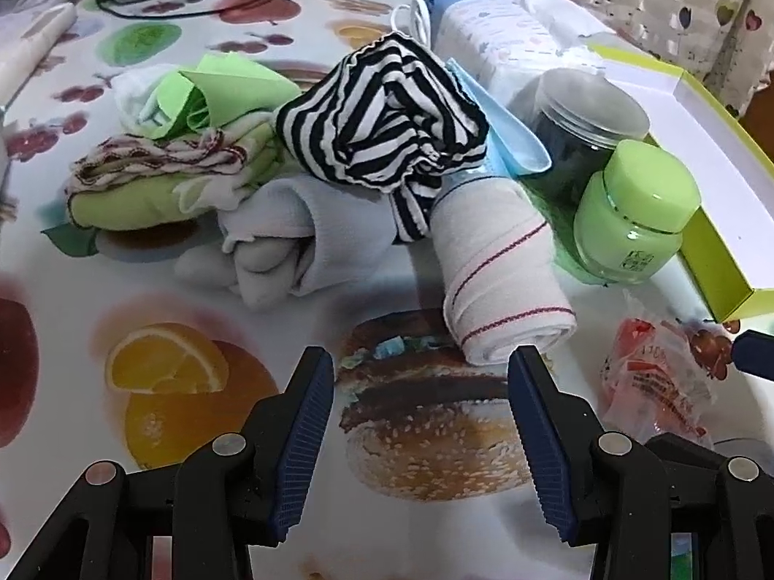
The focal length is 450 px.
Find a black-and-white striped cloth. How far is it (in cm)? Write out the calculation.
Location: (388, 122)
Edge pixels: (325, 78), (448, 172)
Size in pixels = √((448 - 325)² + (172 - 78)²) = 155 px
Real size ≈ 6.5 cm
Depth = focal length × real size / size in pixels = 450 × 6.5 / 155 = 18.9 cm
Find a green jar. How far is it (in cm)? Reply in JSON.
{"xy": [636, 208], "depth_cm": 19.1}
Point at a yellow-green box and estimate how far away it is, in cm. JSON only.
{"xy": [757, 254], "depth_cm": 26.5}
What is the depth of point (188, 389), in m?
0.15
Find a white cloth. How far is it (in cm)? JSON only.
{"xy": [506, 300], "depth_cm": 15.7}
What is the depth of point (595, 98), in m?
0.23
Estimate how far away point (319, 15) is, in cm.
38.8
